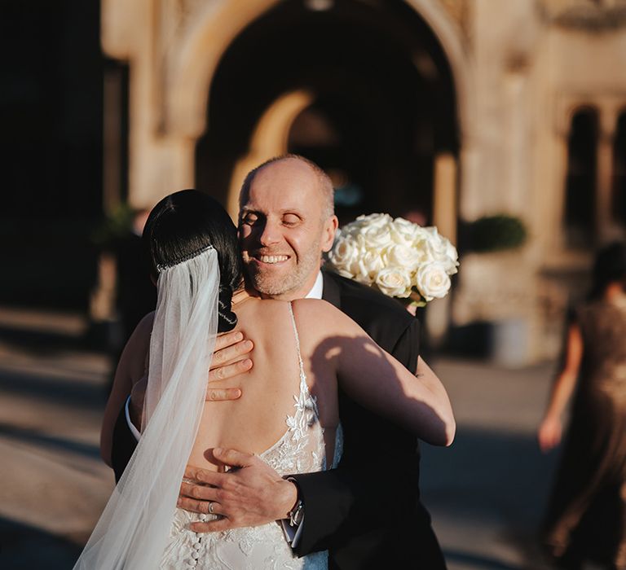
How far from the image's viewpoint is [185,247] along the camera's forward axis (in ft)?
7.72

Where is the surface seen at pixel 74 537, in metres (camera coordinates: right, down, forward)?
(-1.33, 1.41, 5.25)

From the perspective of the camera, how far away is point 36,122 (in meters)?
18.9

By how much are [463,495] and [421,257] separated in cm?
371

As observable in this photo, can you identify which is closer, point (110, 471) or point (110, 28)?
point (110, 471)

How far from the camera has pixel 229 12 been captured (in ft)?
40.0

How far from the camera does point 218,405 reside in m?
2.35

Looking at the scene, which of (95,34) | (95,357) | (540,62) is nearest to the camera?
(95,357)

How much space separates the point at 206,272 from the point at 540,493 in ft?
15.5

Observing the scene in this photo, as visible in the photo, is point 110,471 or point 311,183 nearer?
point 311,183

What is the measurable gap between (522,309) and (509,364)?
0.93 meters

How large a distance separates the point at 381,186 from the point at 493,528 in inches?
459

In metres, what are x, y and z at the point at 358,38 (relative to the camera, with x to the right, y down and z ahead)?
(0.74, -4.04, 15.38)

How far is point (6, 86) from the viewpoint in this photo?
1897 centimetres

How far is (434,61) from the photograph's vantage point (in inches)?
496

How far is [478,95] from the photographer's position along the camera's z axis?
12.5 meters

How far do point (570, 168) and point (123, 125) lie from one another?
7.11m

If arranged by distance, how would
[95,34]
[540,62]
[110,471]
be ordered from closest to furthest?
1. [110,471]
2. [540,62]
3. [95,34]

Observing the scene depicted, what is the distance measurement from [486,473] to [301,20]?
29.9ft

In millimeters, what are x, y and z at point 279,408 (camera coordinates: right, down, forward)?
(-80, 301, 2285)

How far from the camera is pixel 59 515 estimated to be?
5625 mm

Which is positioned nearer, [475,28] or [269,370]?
[269,370]

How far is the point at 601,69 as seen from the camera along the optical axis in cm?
1472
